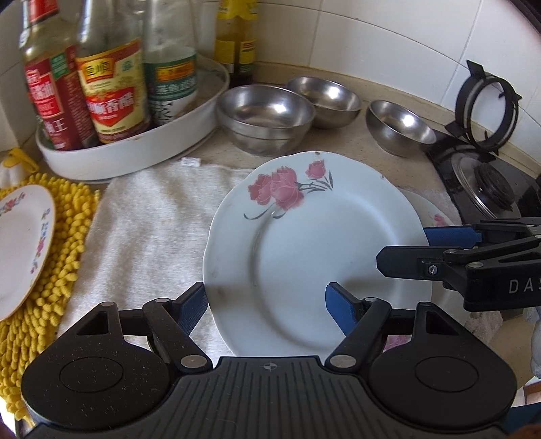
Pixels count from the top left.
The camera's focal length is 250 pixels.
Tell me how far into the scene point (393, 238) sits, measured from the camera. Measure in centimetres.
17.3 centimeters

Report the point-to-point distance between point (393, 238) and point (476, 231). Measure in centimetres.
7.4 centimeters

Tell me the distance from the camera to point (313, 333). Measure in centimetres.
14.6 centimeters

